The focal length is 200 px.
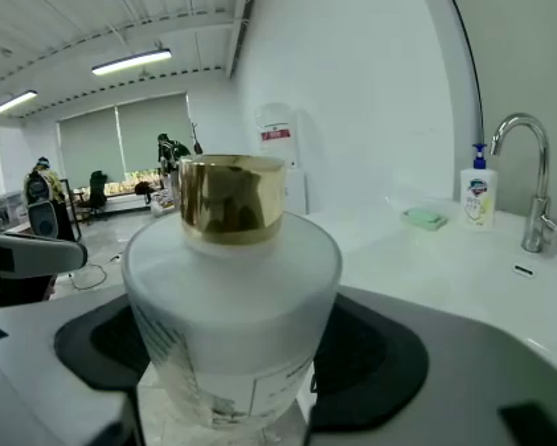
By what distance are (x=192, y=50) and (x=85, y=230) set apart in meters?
3.93

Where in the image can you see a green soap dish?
(421, 219)

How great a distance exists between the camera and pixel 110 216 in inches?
138.22

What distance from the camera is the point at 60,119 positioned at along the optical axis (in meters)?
2.51

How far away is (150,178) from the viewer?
3.84 m

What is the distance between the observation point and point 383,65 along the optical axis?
1.900ft

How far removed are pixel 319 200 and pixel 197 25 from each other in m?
2.59

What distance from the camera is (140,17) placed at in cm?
125.2

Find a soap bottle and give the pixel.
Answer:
(479, 196)

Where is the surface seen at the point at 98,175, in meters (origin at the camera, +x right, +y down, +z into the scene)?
(-4.097, -0.958, 3.342)

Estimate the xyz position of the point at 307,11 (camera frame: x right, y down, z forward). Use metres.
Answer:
(0.246, -1.192, 0.790)

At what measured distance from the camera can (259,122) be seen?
1309 millimetres

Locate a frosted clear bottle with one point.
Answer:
(228, 311)

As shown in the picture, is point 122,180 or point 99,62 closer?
point 99,62

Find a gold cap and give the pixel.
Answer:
(230, 200)

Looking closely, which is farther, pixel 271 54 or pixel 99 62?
pixel 99 62

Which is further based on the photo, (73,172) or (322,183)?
(73,172)

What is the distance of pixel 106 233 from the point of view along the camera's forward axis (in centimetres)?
264.4

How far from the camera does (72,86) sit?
2.01 m

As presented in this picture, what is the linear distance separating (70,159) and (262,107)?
201.92 inches

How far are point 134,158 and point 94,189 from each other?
1248 millimetres

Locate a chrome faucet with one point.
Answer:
(535,224)
